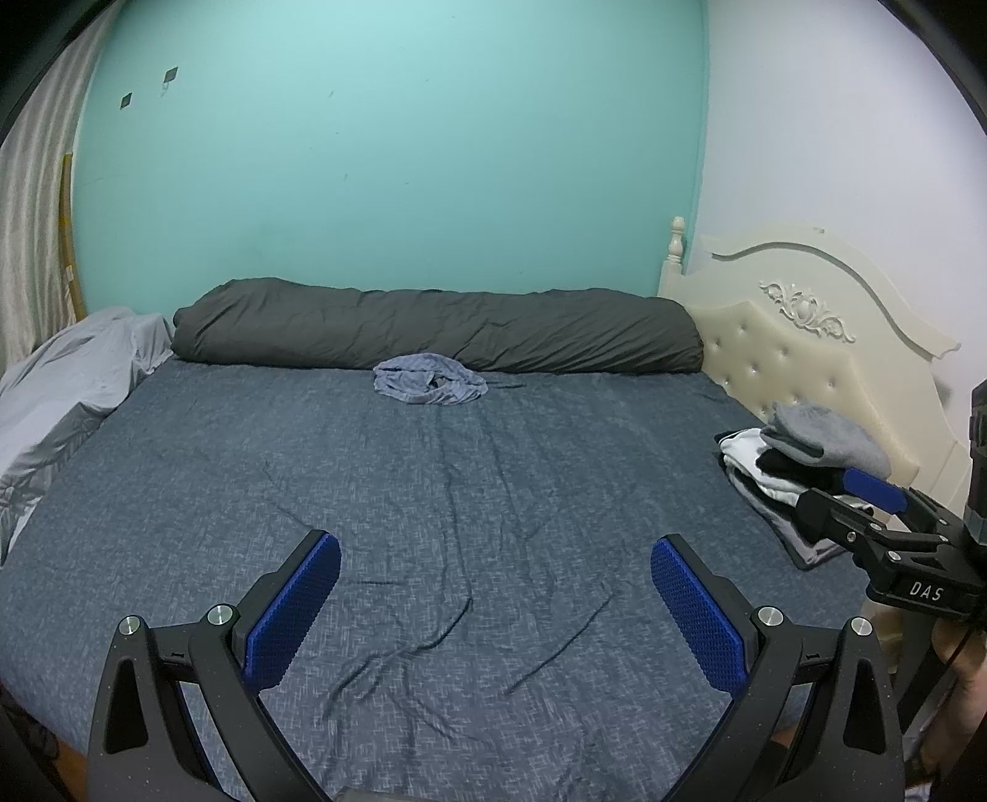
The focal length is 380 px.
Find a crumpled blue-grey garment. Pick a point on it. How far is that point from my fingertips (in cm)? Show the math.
Where the fingertips would meet: pixel (492, 519), depth: about 13.1 cm
Crumpled blue-grey garment: pixel (430, 387), depth: about 97.4 cm
Ahead = object depth - fingertip depth = 97.4 - 13.1 = 84.3 cm
Right of the fingertips: about -16.0 cm
Down from the fingertips: about -12.0 cm
Total distance = sqrt(ahead^2 + right^2 + down^2) = sqrt(84.3^2 + (-16.0)^2 + (-12.0)^2) = 86.6 cm
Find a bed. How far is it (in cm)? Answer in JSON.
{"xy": [432, 494], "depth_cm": 66.2}
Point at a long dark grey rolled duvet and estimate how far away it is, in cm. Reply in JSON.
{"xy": [432, 334], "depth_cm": 106.3}
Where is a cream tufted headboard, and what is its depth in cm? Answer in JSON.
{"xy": [802, 334], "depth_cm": 76.9}
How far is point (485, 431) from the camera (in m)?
0.861
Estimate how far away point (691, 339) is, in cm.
118.0
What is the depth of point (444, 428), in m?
0.853
